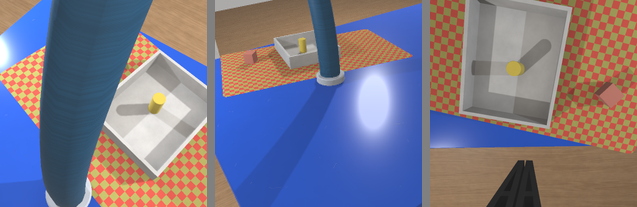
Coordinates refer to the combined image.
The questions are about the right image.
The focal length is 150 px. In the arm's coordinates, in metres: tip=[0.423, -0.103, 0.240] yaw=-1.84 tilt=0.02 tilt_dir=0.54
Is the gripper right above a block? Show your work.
Block: at (609, 94)
Spot straight below the gripper: (542, 98)
Offset right in the image ~ 0.140 m
Offset up in the image ~ 0.015 m
Image right, in the arm's axes = (cos(yaw), sin(yaw)) = (cos(-1.84), sin(-1.84)) = (-0.266, -0.964)
Image up, in the arm's axes = (-sin(yaw), cos(yaw)) = (0.964, -0.266)
Move = offset right * image right + offset up * image up = 0.140 * (-0.266, -0.964) + 0.015 * (0.964, -0.266) = (-0.023, -0.139) m
Target = tip + move = (0.423, -0.103) + (-0.023, -0.139) = (0.400, -0.242) m
Distance to move = sqrt((-0.023)**2 + (-0.139)**2) = 0.141 m
Lined up (within 0.02 m)? 0.141 >= 0.02, so no
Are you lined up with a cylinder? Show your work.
Cylinder: at (515, 68)
Spot straight below the gripper: (542, 98)
Offset right in the image ~ -0.049 m
Offset up in the image ~ 0.066 m
Image right, in the arm's axes = (cos(yaw), sin(yaw)) = (cos(-1.84), sin(-1.84)) = (-0.266, -0.964)
Image up, in the arm's axes = (-sin(yaw), cos(yaw)) = (0.964, -0.266)
Move = offset right * image right + offset up * image up = -0.049 * (-0.266, -0.964) + 0.066 * (0.964, -0.266) = (0.077, 0.030) m
Target = tip + move = (0.423, -0.103) + (0.077, 0.030) = (0.500, -0.073) m
Distance to move = sqrt(0.077**2 + 0.030**2) = 0.083 m
Lined up (within 0.02 m)? 0.083 >= 0.02, so no
